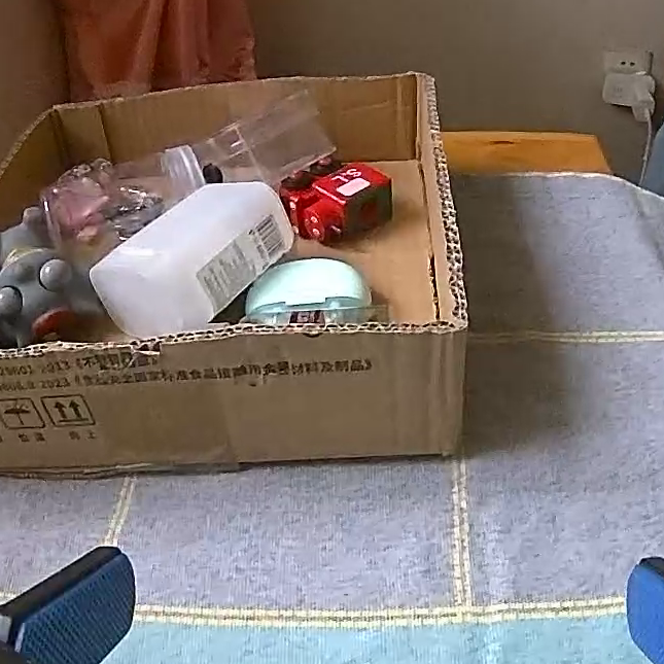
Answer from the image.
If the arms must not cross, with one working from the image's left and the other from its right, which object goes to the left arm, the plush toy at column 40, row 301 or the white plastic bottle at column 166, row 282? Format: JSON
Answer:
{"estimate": "the plush toy"}
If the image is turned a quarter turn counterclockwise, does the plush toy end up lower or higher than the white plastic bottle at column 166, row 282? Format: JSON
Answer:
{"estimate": "lower"}
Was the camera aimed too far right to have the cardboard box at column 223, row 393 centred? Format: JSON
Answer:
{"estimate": "yes"}
